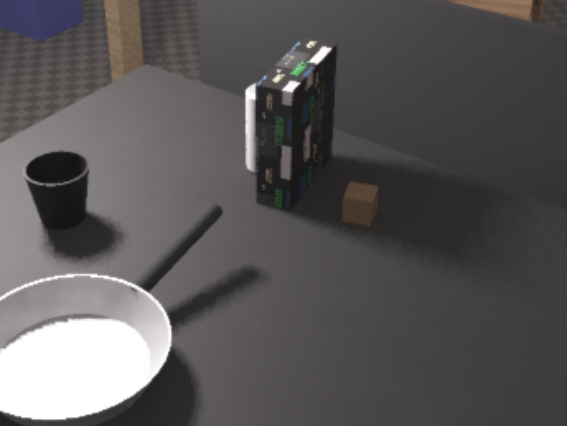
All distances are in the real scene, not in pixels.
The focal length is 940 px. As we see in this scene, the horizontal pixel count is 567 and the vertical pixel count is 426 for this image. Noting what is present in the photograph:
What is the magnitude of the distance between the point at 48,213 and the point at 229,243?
10.11 inches

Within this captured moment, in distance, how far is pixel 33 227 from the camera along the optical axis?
1.32m

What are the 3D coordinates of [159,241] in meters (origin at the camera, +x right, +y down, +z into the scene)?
(-0.172, 0.040, 1.294)

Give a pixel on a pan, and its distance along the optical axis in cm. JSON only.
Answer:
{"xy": [74, 344], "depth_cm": 111.7}

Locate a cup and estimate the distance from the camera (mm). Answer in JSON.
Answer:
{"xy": [58, 198], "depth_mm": 1272}

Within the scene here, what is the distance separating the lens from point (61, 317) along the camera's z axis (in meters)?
1.16

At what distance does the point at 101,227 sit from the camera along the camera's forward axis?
51.99 inches

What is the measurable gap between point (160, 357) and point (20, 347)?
0.598 feet

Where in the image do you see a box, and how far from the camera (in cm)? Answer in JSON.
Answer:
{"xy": [294, 123], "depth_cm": 128.2}

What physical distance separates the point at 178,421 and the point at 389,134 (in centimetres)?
83.5

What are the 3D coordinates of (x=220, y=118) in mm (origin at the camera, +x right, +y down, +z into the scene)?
(-107, -159, 1581)

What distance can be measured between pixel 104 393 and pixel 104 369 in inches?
1.56

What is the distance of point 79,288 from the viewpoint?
3.804 ft

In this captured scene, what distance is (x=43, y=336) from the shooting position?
1128 millimetres

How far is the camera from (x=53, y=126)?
155.3cm

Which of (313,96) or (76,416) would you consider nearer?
(76,416)

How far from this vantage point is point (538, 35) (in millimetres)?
1458

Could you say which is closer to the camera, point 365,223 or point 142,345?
point 142,345

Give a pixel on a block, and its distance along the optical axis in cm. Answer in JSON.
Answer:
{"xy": [360, 203], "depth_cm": 131.5}

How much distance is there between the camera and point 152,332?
1114 mm
